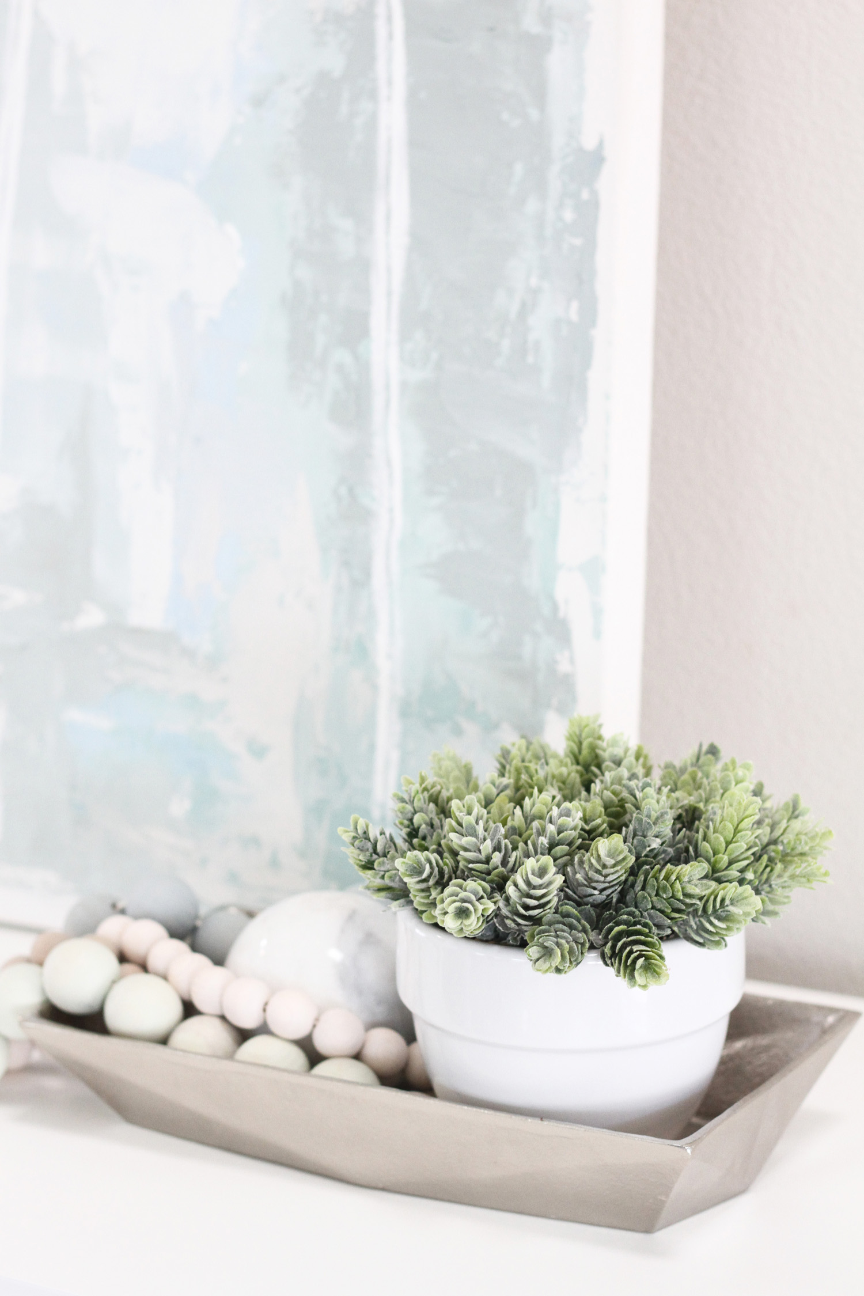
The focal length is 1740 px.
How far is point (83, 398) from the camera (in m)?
0.912
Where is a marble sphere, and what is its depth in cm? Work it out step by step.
Location: (328, 954)
Edges: (250, 923), (411, 1016)
Span in the image = √((411 - 250)² + (1016 - 923)²) = 186 px
Physical span ≈ 7.5 cm
Distance from the camera = focal length · physical span / span in the image = 1740 · 7.5 / 186 = 70.2 cm
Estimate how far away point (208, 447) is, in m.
0.882
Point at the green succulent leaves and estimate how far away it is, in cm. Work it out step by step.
Location: (588, 852)
Edges: (347, 848), (818, 856)
Span in the image = √((818 - 347)² + (856 - 848)²) = 471 px
Physical span ≈ 16.7 cm
Distance from the camera = focal length · physical span / span in the image = 1740 · 16.7 / 471 = 61.7 cm
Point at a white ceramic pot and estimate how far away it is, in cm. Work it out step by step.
Location: (568, 1030)
Edges: (404, 1002), (720, 1051)
Span in the image = √((720 - 404)² + (1051 - 1002)²) = 320 px
Physical span ≈ 11.3 cm
Distance from the camera = focal length · physical span / span in the image = 1740 · 11.3 / 320 = 61.4 cm
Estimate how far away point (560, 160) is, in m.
0.793
